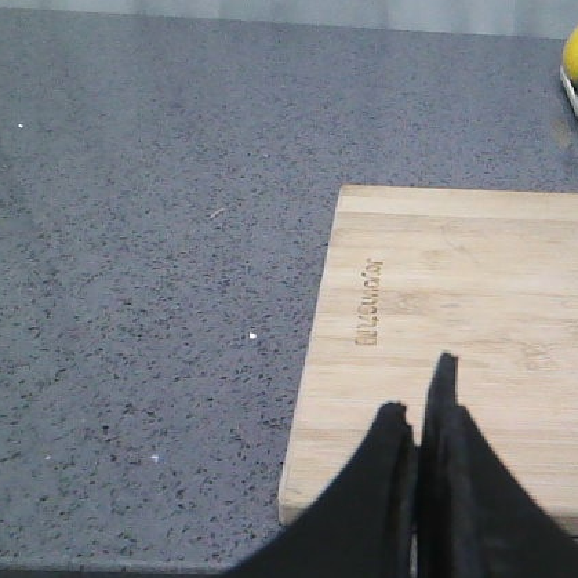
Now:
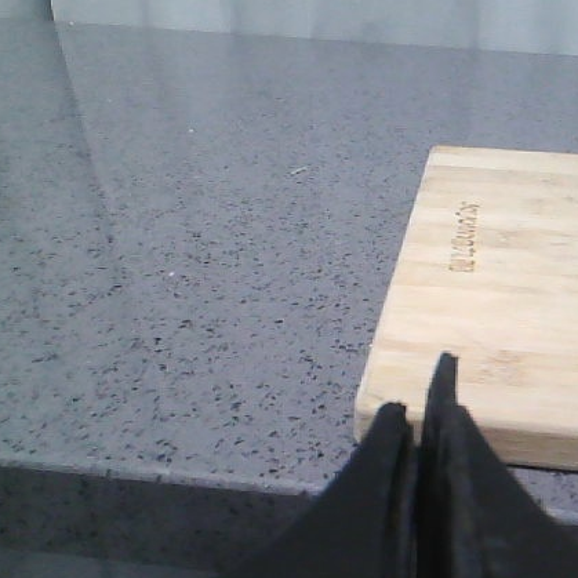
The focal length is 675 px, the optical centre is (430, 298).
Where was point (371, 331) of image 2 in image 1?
[291, 406]
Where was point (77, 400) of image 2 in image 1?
[45, 499]
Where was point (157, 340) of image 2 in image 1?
[106, 428]
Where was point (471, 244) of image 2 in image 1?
[374, 312]
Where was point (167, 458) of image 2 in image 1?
[128, 551]
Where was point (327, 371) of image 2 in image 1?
[255, 450]
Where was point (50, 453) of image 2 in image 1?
[30, 555]
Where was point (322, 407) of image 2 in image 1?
[251, 488]
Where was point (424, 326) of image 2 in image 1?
[333, 410]
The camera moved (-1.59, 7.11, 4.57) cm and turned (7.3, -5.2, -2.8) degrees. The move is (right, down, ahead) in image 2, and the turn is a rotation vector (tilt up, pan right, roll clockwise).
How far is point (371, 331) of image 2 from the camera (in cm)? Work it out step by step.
Match in image 1: (291, 406)
Lens distortion: small
Without the rotation = (291, 406) rotated by (-7.3, 5.2, 2.8) degrees = (344, 489)
Disparity in y = 489 - 331 = 158 px
Pixels from centre = 489 - 298 = 191 px
Depth = (focal length · move down - pixels from centre · move ahead) / disparity = (675 · 7.11 - 191 · 4.57) / 158 = (4799.25 - 872.87) / 158 = 3926.38 / 158 = 24.9 cm
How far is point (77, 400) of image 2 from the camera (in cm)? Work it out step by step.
Match in image 1: (45, 499)
Lens distortion: small
Without the rotation = (45, 499) rotated by (-7.3, 5.2, 2.8) degrees = (96, 567)
Disparity in y = 567 - 400 = 167 px
Pixels from centre = 567 - 298 = 269 px
Depth = (focal length · move down - pixels from centre · move ahead) / disparity = (675 · 7.11 - 269 · 4.57) / 167 = (4799.25 - 1229.33) / 167 = 3569.92 / 167 = 21.4 cm
